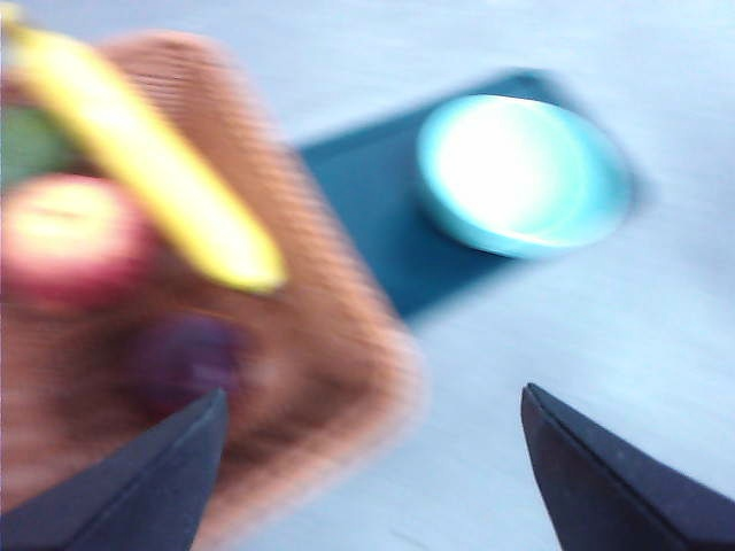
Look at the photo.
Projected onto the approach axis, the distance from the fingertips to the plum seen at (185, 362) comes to 10.4 centimetres.
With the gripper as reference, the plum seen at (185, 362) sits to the left.
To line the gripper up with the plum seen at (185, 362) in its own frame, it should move 8.8 centimetres left and 4.9 centimetres down.
